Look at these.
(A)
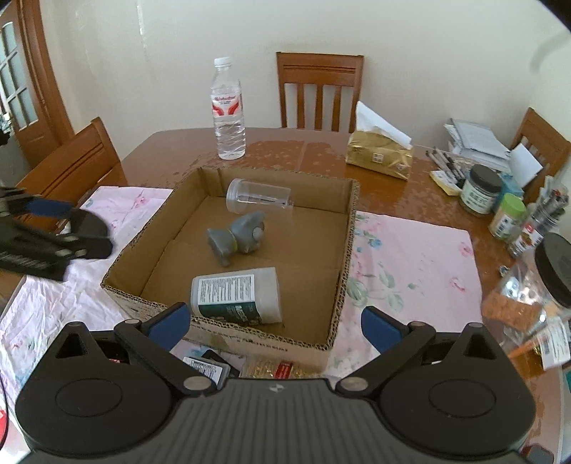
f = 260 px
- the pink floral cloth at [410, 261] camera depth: 13.3 inches
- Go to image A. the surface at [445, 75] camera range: 33.2 inches
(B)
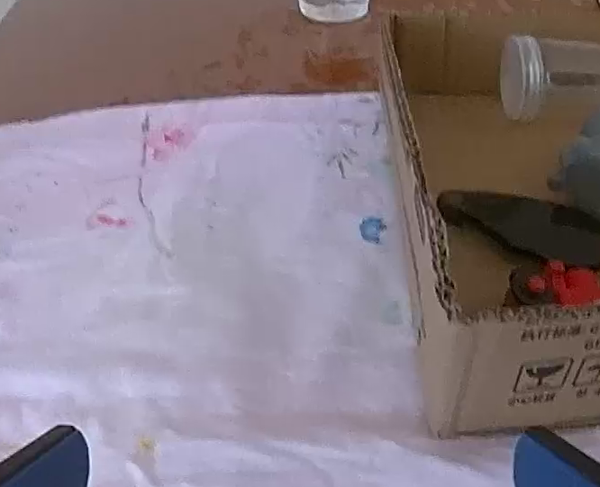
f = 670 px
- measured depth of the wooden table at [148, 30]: 21.5 inches
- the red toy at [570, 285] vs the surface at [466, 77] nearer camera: the red toy at [570, 285]
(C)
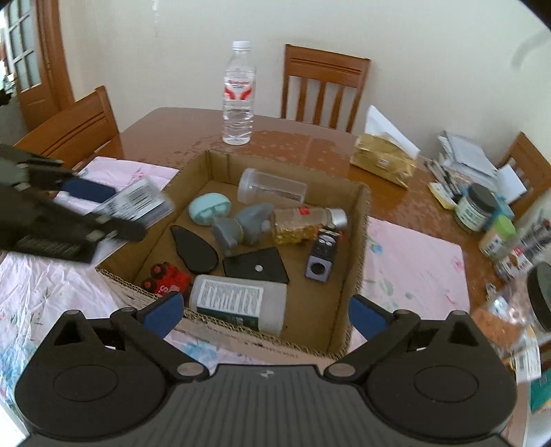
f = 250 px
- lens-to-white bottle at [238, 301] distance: 8.3 inches
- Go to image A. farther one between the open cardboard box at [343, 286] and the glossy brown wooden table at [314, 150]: the glossy brown wooden table
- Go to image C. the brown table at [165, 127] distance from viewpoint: 22.4 inches
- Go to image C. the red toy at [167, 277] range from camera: 10.2 inches
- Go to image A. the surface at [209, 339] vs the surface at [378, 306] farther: the surface at [378, 306]
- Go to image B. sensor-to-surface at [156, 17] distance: 22.2 inches
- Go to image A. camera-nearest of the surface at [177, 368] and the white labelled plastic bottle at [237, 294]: the surface at [177, 368]
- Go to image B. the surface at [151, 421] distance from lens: 10.5 inches
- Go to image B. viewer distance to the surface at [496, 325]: 8.1 inches
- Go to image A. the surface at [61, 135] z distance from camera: 54.8 inches
